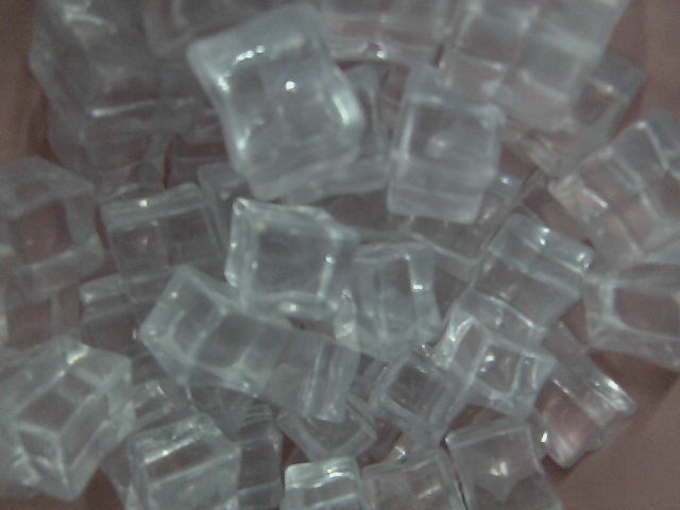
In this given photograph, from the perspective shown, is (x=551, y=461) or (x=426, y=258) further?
(x=551, y=461)

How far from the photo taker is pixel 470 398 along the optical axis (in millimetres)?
142

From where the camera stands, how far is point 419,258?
0.416 ft

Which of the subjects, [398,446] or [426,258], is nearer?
[426,258]

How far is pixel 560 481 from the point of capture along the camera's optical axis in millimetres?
156

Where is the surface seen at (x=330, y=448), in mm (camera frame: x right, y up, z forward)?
(-3, -60, 155)

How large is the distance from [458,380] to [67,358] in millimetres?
103

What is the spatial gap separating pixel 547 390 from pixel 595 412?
14mm

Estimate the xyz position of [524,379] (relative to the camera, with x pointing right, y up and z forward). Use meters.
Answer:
(0.051, -0.034, 0.138)

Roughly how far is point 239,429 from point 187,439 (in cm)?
1.9

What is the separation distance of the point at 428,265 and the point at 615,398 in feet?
0.224

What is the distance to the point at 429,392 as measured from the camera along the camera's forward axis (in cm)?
14.5

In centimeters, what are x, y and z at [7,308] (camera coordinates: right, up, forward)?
(-7.7, -1.2, 11.4)

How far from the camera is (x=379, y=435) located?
156mm

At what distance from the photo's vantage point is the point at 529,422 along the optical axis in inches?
5.82

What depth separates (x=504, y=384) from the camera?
0.139 m

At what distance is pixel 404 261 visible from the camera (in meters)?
0.125

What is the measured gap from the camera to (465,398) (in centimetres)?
14.2

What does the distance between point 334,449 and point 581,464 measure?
0.076 m
